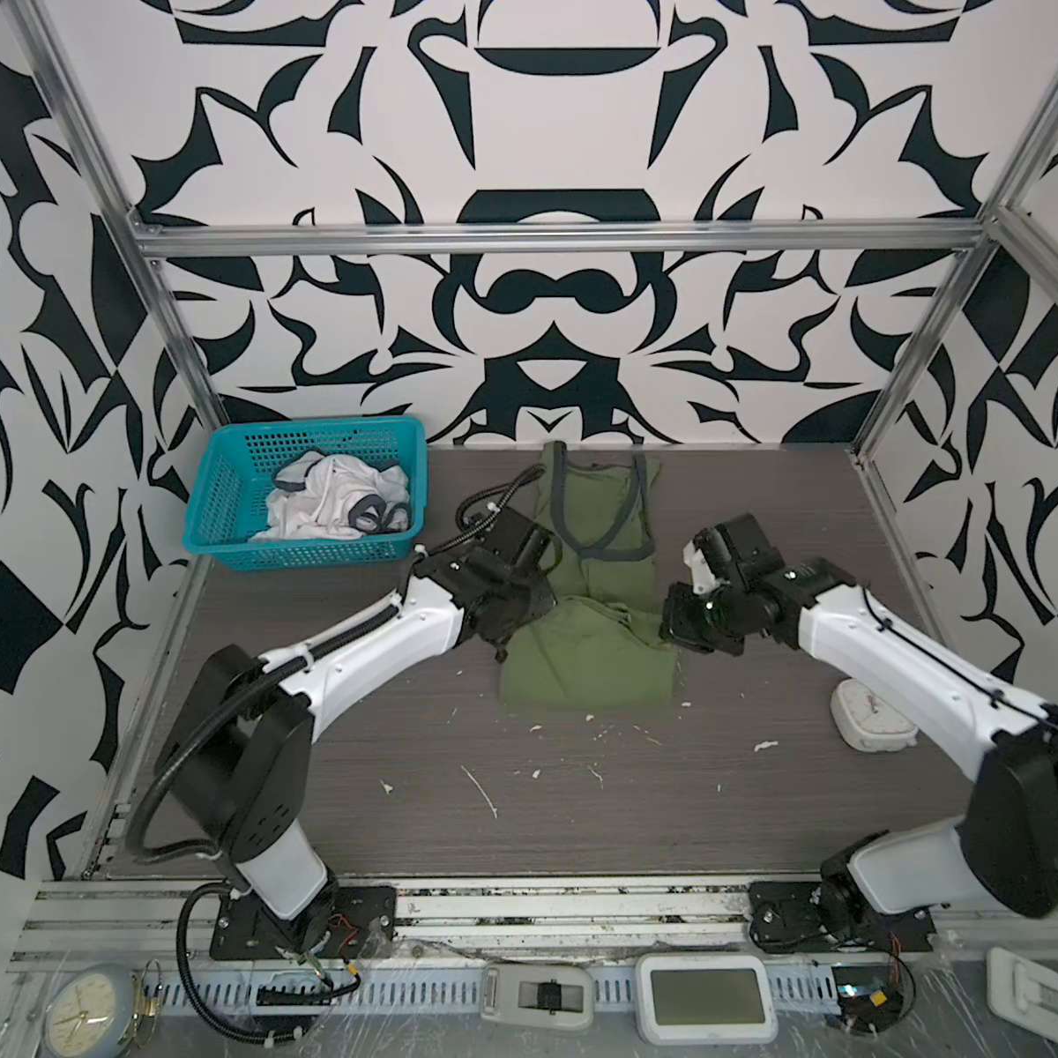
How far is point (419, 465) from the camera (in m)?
1.073
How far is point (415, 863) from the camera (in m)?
0.808
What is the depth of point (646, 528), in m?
1.110
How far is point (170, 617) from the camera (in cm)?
107.8
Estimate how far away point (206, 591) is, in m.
1.091
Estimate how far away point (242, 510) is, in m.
1.136
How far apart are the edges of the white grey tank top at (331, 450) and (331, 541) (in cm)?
13.8
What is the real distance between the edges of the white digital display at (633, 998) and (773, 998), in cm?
14.0
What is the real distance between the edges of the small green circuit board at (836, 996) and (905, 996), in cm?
7.1
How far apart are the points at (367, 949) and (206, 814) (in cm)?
39.5
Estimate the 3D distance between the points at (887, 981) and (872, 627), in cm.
45.9
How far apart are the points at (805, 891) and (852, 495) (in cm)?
69.8
